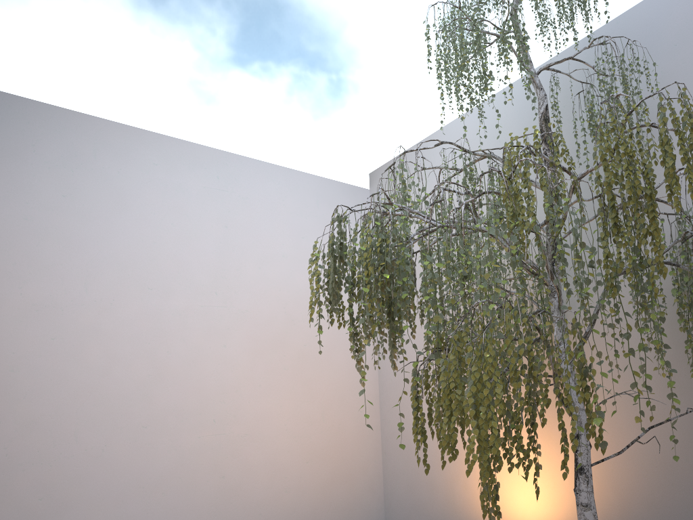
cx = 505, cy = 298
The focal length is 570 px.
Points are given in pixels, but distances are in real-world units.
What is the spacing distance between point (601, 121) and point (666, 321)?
1.33 meters

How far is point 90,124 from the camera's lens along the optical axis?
3633 mm

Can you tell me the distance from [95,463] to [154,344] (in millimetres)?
752

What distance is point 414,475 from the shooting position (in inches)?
173

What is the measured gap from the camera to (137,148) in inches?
150

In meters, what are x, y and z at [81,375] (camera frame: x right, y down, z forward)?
(-2.47, 0.45, 3.32)

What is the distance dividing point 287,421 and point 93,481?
1196 mm

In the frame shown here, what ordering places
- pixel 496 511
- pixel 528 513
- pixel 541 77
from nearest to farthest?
pixel 496 511 < pixel 528 513 < pixel 541 77

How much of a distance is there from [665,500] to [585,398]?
4.97 feet

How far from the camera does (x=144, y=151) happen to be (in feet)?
12.6

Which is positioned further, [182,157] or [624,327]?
[182,157]

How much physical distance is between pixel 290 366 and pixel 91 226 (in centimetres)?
155

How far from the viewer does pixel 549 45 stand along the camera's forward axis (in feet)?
10.5

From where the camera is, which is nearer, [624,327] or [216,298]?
[624,327]

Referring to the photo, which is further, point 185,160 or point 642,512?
point 185,160

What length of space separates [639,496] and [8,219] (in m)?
3.90

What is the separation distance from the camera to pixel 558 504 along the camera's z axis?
11.4 feet

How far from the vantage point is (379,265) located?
2331 millimetres

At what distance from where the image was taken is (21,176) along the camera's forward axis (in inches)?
130

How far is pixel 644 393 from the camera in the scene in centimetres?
316

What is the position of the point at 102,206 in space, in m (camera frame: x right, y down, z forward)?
(-2.56, -0.58, 3.58)

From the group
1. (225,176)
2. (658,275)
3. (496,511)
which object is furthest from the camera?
(225,176)

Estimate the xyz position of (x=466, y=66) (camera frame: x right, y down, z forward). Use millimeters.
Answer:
(-198, -1031, 2531)
